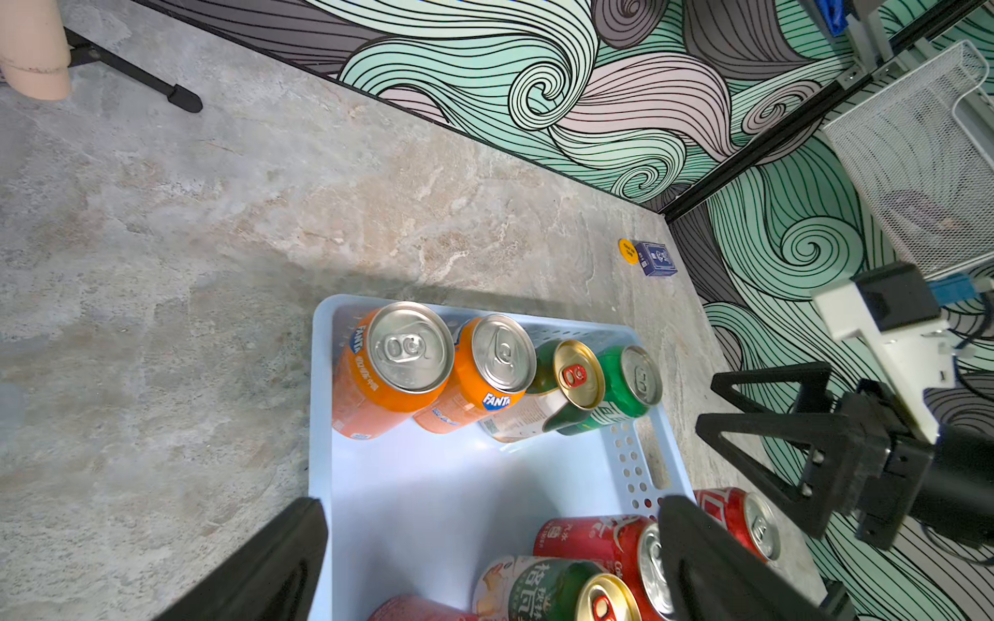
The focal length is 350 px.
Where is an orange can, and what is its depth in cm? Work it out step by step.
Position in the image: (395, 365)
Endpoints: (342, 353), (441, 393)
Apparent size = √((441 - 342)² + (393 - 353)²) = 107 px
Physical size ≈ 6.1 cm
Distance = focal length · physical size / apparent size = 350 · 6.1 / 107 = 20.0 cm
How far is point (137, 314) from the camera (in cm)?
23.4
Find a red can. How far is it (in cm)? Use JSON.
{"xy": [736, 507], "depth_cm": 32.9}
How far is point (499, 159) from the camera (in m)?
0.545
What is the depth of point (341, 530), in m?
0.244
